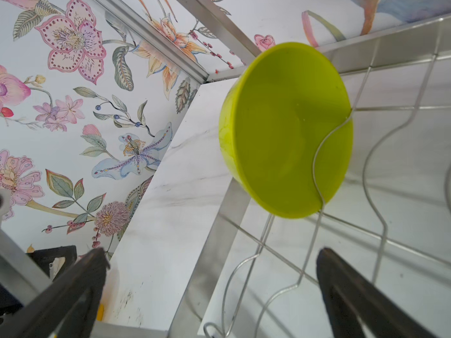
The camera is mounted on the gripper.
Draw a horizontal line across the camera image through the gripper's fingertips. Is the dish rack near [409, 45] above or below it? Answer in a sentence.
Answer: In the camera image, the dish rack near [409, 45] is above the gripper's fingertips.
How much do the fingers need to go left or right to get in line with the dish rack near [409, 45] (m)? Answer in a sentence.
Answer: Lining my fingers up with the dish rack near [409, 45] takes a sideways move of 0.141 m to the right.
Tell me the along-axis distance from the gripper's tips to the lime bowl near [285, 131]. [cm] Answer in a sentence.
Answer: The along-axis distance from the fingertips to the lime bowl near [285, 131] works out to 10.5 cm.
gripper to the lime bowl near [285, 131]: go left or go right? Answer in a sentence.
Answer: In the photo, the lime bowl near [285, 131] is found to the right of the gripper.
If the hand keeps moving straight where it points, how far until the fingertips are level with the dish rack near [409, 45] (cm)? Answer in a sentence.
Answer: The along-axis distance from the fingertips to the dish rack near [409, 45] works out to 9.7 cm.
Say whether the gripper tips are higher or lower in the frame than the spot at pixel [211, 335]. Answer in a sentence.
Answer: The gripper tips are higher in the frame.
